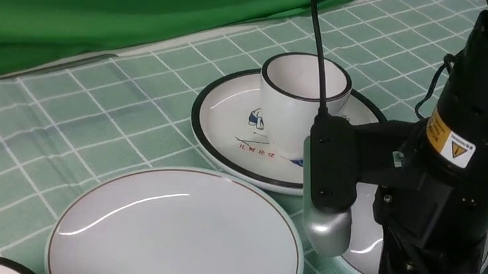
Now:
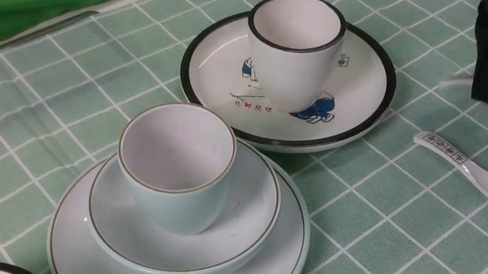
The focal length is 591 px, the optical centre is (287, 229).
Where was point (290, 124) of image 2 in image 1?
[291, 169]
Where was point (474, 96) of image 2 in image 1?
hidden
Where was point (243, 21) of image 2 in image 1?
[253, 75]
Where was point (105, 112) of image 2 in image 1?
[115, 141]
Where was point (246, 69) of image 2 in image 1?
[252, 118]
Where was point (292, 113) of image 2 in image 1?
[293, 160]
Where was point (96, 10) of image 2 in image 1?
[116, 54]
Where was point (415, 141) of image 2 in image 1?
hidden
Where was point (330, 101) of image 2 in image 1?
hidden
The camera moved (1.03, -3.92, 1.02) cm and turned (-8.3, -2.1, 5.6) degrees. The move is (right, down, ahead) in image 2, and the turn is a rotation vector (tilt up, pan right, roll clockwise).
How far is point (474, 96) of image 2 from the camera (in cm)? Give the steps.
In image 1: hidden, so can't triangulate
Depth ≈ 50.4 cm
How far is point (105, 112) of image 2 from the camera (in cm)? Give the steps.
In image 1: (115, 141)
Lens distortion: small
Without the rotation = (115, 141) rotated by (8.3, 2.1, -5.6) degrees = (121, 69)
Parallax in y = 69 - 112 = -43 px
Pixels from centre = 69 - 229 = -160 px
Depth = (focal length · move down - pixels from centre · move ahead) / parallax = (591 · (-3.92) - (-160) · 1.02) / (-43) = (-2316.72 - (-163.2)) / (-43) = -2153.52 / (-43) = 50.1 cm
